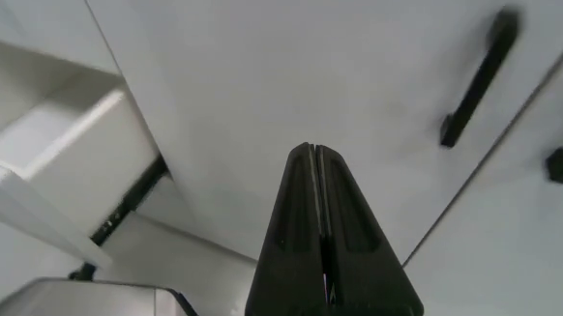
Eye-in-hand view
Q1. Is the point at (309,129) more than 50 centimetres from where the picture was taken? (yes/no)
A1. no

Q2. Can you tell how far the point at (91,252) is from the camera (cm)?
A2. about 41.9 centimetres

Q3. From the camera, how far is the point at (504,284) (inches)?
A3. about 16.8 inches

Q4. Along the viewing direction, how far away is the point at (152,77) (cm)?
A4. about 36.7 centimetres

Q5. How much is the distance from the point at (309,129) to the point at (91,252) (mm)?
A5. about 329 millimetres

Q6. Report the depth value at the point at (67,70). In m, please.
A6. about 0.625 metres

